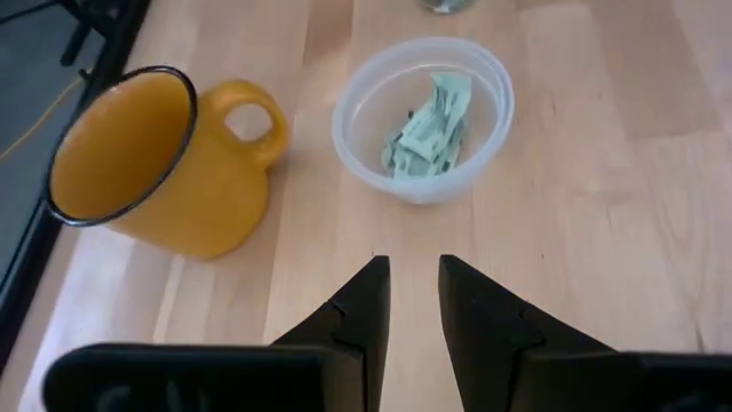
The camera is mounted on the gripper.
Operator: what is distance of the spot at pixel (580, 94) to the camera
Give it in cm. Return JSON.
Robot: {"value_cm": 24.6}
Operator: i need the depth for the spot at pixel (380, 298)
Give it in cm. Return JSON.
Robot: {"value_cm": 8.1}
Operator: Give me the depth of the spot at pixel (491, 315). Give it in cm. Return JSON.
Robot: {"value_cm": 6.8}
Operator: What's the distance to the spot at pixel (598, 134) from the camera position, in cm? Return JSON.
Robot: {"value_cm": 23.2}
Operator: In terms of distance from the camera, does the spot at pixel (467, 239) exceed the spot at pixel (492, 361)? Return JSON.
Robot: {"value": true}
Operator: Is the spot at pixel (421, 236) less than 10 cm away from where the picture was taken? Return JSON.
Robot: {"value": false}
